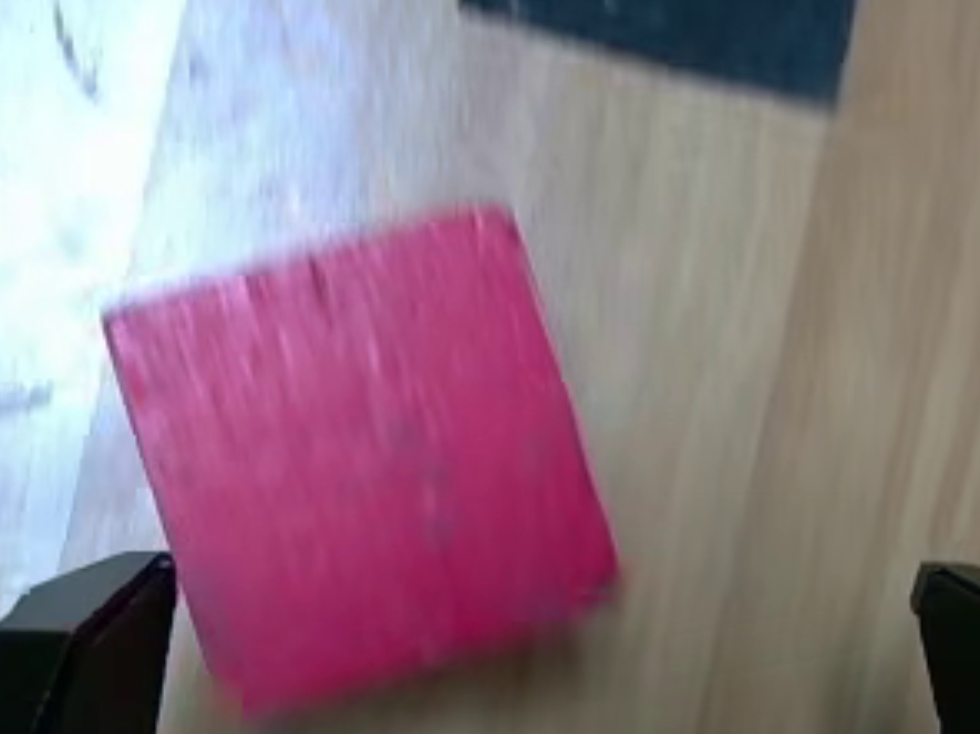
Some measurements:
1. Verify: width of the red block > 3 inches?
nope
